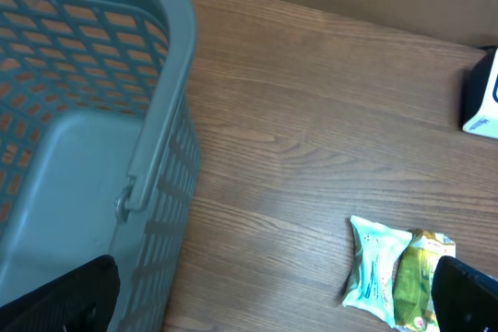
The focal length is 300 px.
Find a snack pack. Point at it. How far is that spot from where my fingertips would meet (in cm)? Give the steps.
Where the fingertips would meet: pixel (267, 273), depth ≈ 9.5 cm
Snack pack: pixel (383, 241), depth ≈ 41.5 cm
Forward = object depth − fingertip depth = 41.5 − 9.5 = 32.0 cm
Right of the fingertips ≈ 15.7 cm
Down from the fingertips ≈ 6.9 cm
Total distance = √(forward² + right² + down²) = √(32.0² + 15.7² + 6.9²) = 36.3 cm
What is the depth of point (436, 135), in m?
0.483
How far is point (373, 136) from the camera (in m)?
0.480
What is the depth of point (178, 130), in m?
0.273
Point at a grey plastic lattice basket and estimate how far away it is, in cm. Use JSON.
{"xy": [88, 148], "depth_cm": 45.7}
